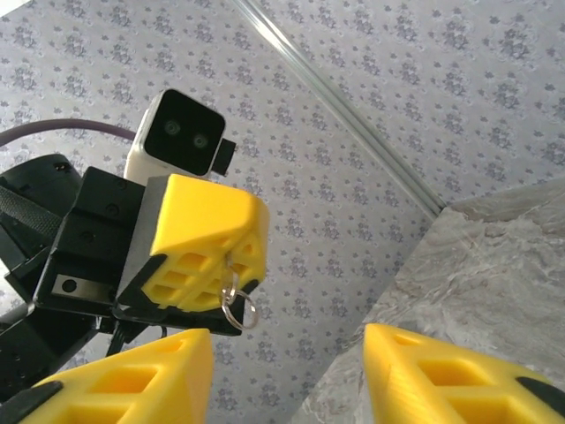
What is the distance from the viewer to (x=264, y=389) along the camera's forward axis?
2.282ft

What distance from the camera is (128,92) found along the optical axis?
710 millimetres

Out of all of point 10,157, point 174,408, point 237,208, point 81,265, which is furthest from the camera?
point 10,157

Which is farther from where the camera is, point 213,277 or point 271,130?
point 271,130

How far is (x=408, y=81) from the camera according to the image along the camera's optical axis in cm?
67.5

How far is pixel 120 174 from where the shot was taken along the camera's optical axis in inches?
26.51

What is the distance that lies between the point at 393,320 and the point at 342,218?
0.263 meters

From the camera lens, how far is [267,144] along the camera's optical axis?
784 millimetres

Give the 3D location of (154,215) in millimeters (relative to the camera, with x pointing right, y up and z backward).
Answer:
(-51, -1, -135)

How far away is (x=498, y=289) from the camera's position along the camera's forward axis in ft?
1.609

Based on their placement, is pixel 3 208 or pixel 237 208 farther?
pixel 3 208

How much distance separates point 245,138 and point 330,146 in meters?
0.206

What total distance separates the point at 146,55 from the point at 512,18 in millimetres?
667

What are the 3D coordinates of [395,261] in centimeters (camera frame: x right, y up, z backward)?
(27.1, -11.9, -83.1)

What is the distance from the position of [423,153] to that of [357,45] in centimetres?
27.9

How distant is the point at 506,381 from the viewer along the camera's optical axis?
2.43 inches

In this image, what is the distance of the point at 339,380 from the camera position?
0.615 m
